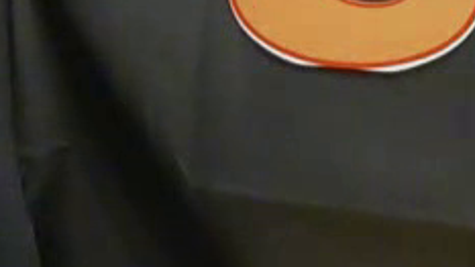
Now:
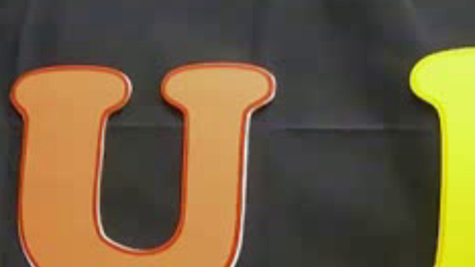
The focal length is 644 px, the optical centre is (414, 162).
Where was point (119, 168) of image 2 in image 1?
out of view
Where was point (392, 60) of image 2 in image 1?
out of view
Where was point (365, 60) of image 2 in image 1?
out of view
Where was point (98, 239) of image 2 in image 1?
out of view
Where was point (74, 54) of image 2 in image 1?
out of view
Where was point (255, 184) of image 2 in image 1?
out of view
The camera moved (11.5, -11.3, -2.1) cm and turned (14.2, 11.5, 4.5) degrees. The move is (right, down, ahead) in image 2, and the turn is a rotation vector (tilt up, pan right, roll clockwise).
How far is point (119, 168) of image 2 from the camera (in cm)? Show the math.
In image 1: out of view, so can't triangulate
Depth by eye ≈ 62.6 cm
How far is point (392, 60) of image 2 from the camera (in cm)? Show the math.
In image 1: out of view, so can't triangulate
Depth by eye ≈ 64.1 cm
